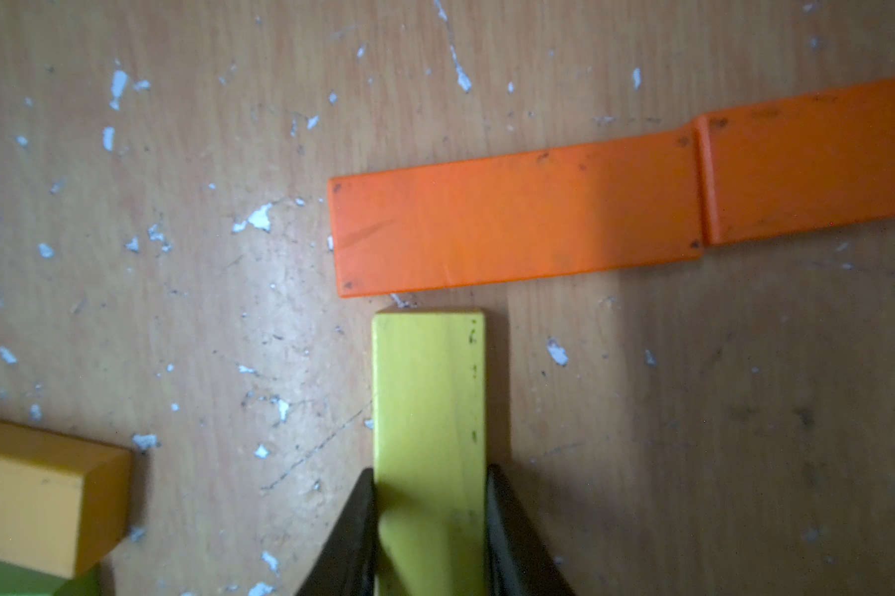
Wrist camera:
| pre-approach gripper alignment for the yellow-green block seen at x=428, y=386 | Right: 0.1cm; up: 3.0cm. |
| depth at the yellow-green block seen at x=428, y=386 | 8.5cm. |
